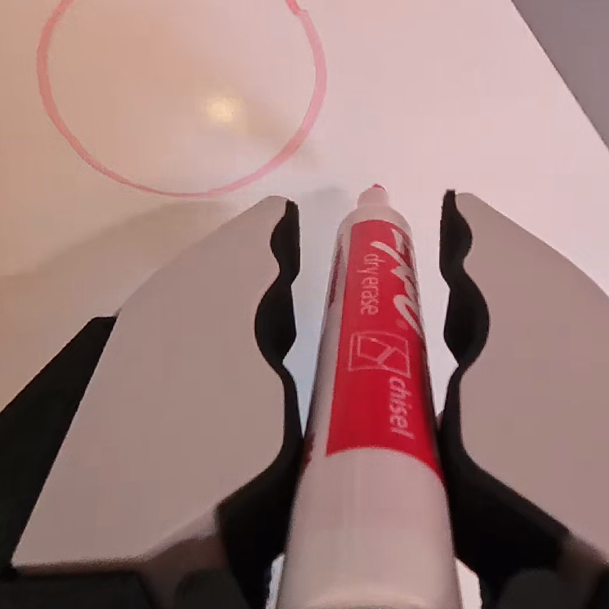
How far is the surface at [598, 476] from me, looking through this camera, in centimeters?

6.9 centimeters

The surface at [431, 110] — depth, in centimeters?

17.4 centimeters

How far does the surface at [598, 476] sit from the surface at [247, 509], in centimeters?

3.9 centimeters

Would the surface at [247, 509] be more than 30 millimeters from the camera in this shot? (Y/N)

Y

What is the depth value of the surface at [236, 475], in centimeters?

7.4 centimeters

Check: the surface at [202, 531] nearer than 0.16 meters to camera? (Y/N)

Y

